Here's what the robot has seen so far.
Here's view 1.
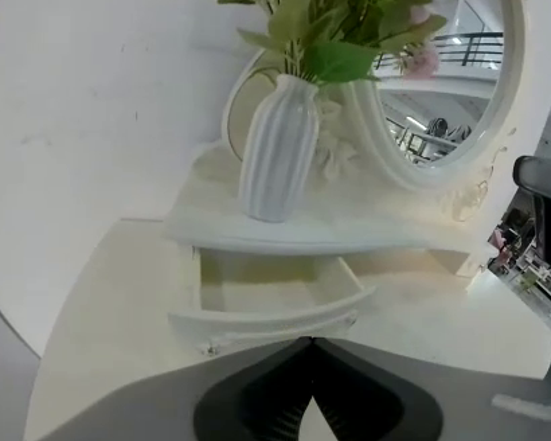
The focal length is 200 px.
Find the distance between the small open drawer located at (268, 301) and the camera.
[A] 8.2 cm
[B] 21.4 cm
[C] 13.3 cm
[B]
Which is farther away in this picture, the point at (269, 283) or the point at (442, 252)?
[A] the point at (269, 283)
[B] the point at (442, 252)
[B]
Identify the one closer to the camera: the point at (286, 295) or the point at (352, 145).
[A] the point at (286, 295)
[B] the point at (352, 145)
[A]
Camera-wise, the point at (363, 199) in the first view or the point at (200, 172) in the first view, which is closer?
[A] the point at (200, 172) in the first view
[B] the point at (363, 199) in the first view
[A]
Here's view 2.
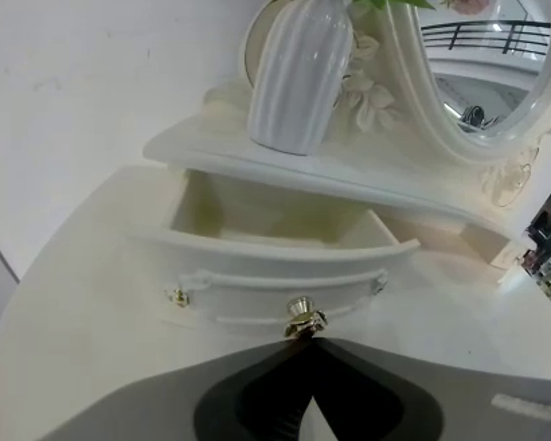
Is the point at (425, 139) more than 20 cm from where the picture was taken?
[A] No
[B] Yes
[B]
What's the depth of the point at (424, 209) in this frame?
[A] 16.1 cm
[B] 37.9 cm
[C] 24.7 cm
[A]
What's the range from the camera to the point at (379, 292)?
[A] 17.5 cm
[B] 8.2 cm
[A]
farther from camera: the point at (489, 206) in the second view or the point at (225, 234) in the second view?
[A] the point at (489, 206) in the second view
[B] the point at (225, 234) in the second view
[A]
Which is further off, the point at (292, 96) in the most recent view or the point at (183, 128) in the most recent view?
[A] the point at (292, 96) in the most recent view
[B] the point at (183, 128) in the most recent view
[B]
